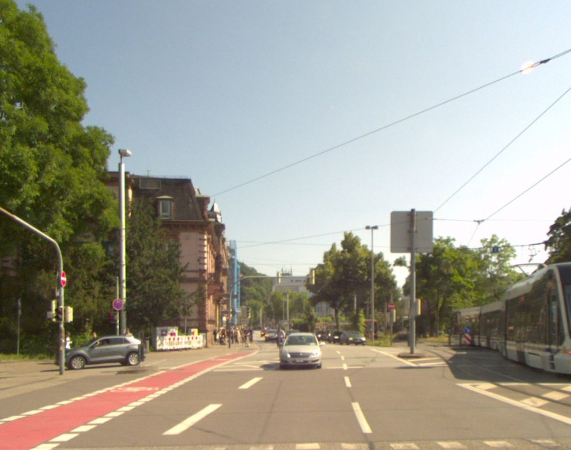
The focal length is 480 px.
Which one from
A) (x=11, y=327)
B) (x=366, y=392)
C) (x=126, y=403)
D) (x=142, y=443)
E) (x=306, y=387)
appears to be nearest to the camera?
(x=142, y=443)

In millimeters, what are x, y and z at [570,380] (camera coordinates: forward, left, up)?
(13269, -8211, -4410)

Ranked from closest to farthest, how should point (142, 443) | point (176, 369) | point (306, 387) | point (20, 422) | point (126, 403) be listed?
point (142, 443), point (20, 422), point (126, 403), point (306, 387), point (176, 369)

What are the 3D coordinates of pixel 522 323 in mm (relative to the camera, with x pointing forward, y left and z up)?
(19311, -9642, -3991)

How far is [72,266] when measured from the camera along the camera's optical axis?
28382 mm

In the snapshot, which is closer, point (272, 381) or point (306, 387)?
point (306, 387)

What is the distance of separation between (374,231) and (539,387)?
3856 centimetres

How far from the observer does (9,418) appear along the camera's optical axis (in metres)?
9.39

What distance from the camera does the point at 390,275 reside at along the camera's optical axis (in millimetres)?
56438

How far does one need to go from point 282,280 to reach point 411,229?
44.9 ft

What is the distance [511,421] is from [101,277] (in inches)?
1163

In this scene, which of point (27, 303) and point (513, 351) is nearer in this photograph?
point (513, 351)

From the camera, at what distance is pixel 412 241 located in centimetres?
2724

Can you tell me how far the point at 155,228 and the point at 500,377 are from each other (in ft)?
78.2

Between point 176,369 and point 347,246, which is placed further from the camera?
point 347,246

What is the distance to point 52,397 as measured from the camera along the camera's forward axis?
12522mm

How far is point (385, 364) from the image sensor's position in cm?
2301

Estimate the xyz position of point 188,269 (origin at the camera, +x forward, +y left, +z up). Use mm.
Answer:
(32103, 6459, -3020)

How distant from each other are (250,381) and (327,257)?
177ft

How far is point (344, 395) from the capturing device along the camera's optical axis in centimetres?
1204

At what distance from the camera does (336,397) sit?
1169cm

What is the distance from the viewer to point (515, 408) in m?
9.55

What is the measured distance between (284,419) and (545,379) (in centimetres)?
1147
